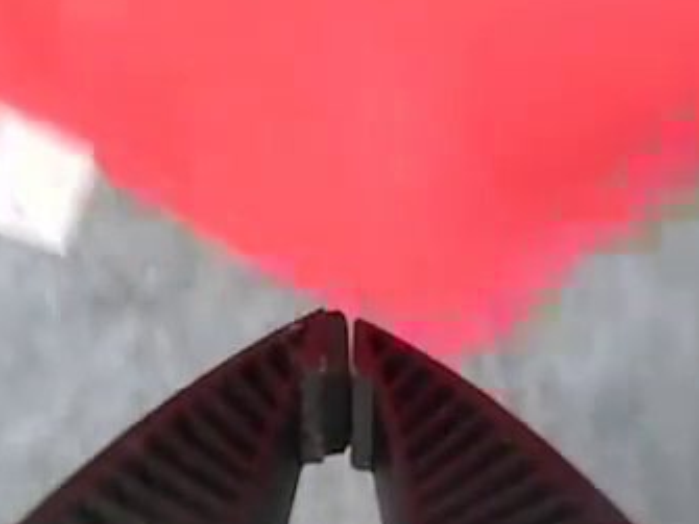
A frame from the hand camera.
Q1. Camera distance of the small white tag at (x=32, y=188)? (in mm) Use a full sentence.
A1. The camera's distance to the small white tag at (x=32, y=188) comes out to 187 millimeters.

Q2. Tell me which of the spot at (x=499, y=303) and the spot at (x=330, y=512) is more distant from the lens. Use a full sentence.
A2. Of the spot at (x=499, y=303) and the spot at (x=330, y=512), the more distant from the viewpoint is the spot at (x=330, y=512).

Q3. Next, the distance between the small white tag at (x=32, y=188) and the spot at (x=693, y=389). (in mm) Use a full sentence.
A3. The estimated distance from the spot at (x=693, y=389) to the small white tag at (x=32, y=188) is 142 millimeters.

Q4. How far from the camera would you say the spot at (x=677, y=349) is? (in mm) Use a full sentence.
A4. Along the camera's viewing axis, the spot at (x=677, y=349) is 199 millimeters out.

Q5. The spot at (x=693, y=389) further away than the spot at (x=343, y=49)?
A5. yes

Q6. What's the range from the camera to the spot at (x=230, y=9)? (in mm) Use a full sentence.
A6. The range from the camera to the spot at (x=230, y=9) is 166 millimeters.

Q7. Does the spot at (x=430, y=255) lie beyond 500 millimeters of the camera?
A7. no

